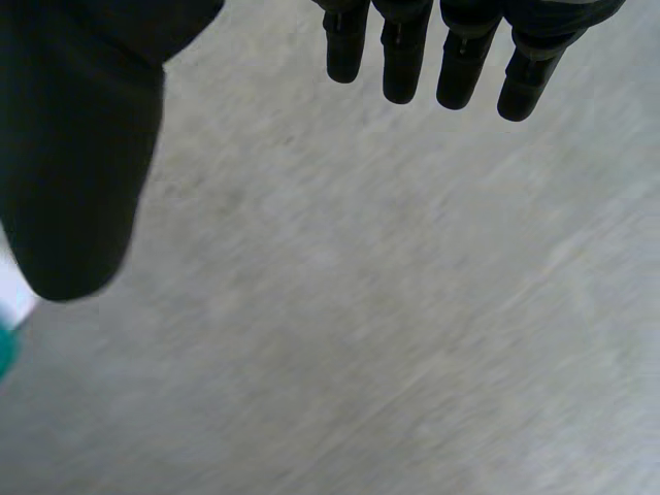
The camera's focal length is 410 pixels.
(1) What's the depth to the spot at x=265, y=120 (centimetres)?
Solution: 56.3 cm
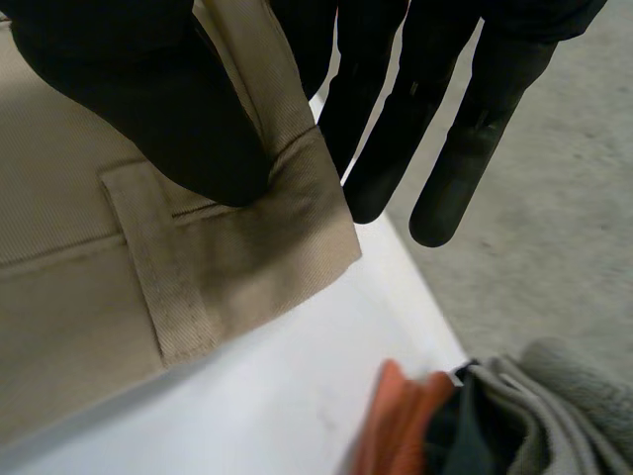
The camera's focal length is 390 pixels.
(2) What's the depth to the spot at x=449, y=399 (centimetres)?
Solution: 31.3 cm
